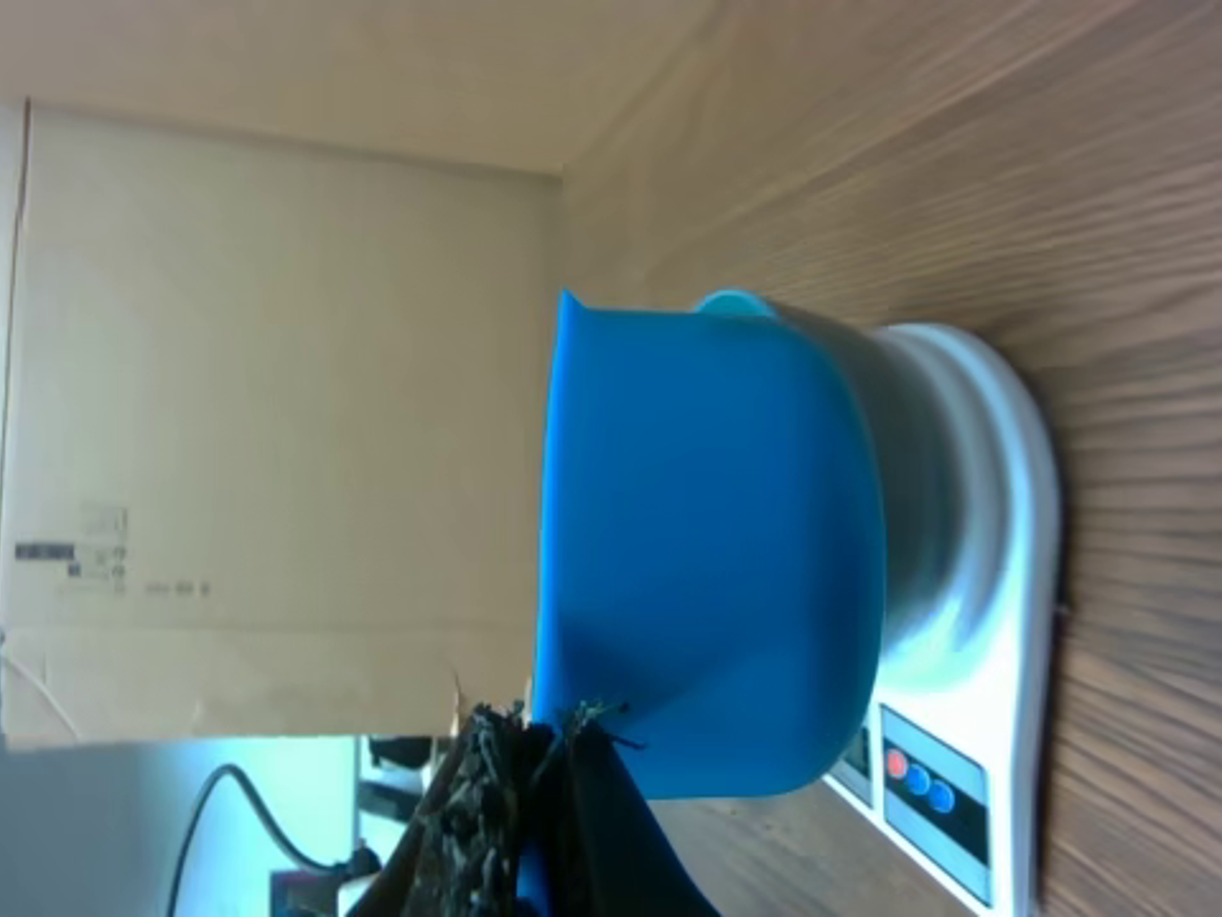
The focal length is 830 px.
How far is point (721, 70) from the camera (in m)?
0.589
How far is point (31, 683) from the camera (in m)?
0.979
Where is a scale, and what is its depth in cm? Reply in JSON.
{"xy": [933, 773], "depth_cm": 31.8}
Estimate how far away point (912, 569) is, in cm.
27.9
